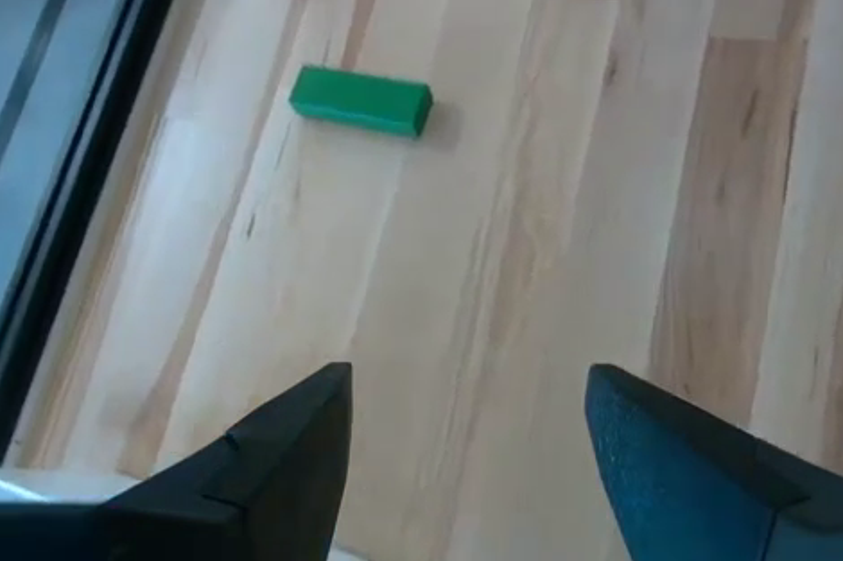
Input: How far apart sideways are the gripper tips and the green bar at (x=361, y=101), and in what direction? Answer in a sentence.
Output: The arm's lateral step to align the jaws with the green bar at (x=361, y=101) is 45 mm to the left.
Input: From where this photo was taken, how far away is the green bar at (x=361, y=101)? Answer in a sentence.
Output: From the viewpoint of this photo, the green bar at (x=361, y=101) is 304 mm away.
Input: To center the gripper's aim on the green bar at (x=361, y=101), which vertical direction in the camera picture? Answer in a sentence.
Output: In my own camera frame, to point at the green bar at (x=361, y=101) I have to go up.
